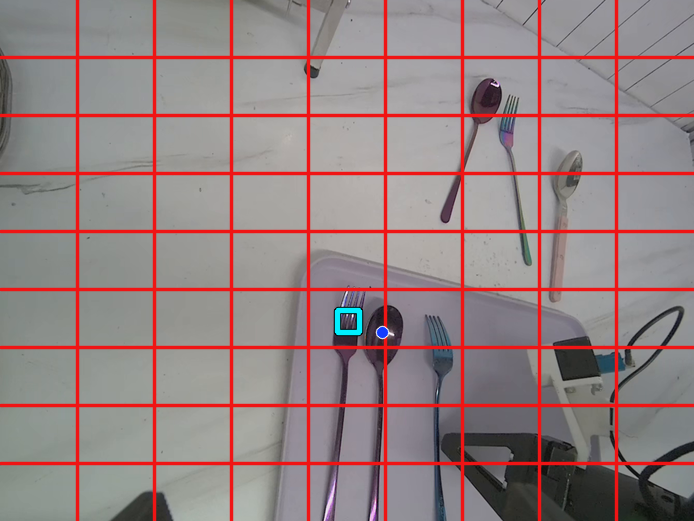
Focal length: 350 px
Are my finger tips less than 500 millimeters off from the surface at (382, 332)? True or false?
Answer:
True.
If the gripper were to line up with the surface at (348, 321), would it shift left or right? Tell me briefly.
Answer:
Right, judging by the image.
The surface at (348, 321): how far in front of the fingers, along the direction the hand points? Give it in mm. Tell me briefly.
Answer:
219 millimeters along the approach axis.
